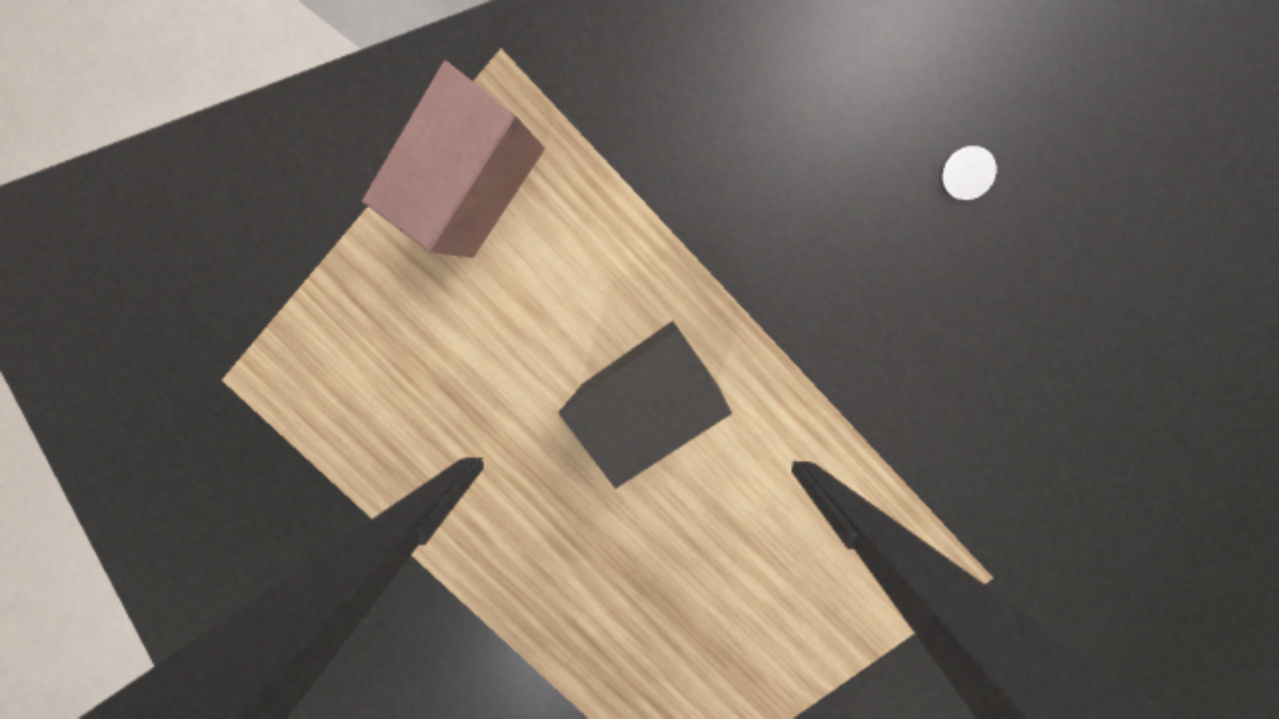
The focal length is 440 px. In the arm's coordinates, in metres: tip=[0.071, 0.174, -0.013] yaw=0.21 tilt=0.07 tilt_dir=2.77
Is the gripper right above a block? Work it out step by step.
Block: pixel (644, 406)
Going straight down, the gripper lands at: (642, 432)
Offset right in the image ≈ 0.000 m
Offset up in the image ≈ 0.010 m
Image right, in the arm's axes = (cos(yaw), sin(yaw)) = (cos(0.21), sin(0.21)) = (0.978, 0.208)
Image up, in the arm's axes = (-sin(yaw), cos(yaw)) = (-0.208, 0.978)
Move = offset right * image right + offset up * image up = 0.000 * (0.978, 0.208) + 0.010 * (-0.208, 0.978) = (-0.002, 0.010) m
New position = tip + move = (0.071, 0.174) + (-0.002, 0.010) = (0.069, 0.184) m
Distance to move = sqrt((-0.002)^2 + 0.010^2) = 0.010 m
Lined up (within 0.02 m)? 0.010 < 0.02, so yes
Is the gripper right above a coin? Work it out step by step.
Coin: pixel (968, 172)
Going straight down, the gripper lands at: (642, 432)
Offset right in the image ≈ 0.131 m
Offset up in the image ≈ 0.100 m
Image right, in the arm's axes = (cos(yaw), sin(yaw)) = (cos(0.21), sin(0.21)) = (0.978, 0.208)
Image up, in the arm's axes = (-sin(yaw), cos(yaw)) = (-0.208, 0.978)
Move = offset right * image right + offset up * image up = 0.131 * (0.978, 0.208) + 0.100 * (-0.208, 0.978) = (0.107, 0.125) m
New position = tip + move = (0.071, 0.174) + (0.107, 0.125) = (0.178, 0.299) m
Distance to move = sqrt(0.107^2 + 0.125^2) = 0.165 m
Lined up (within 0.02 m)? 0.165 >= 0.02, so no
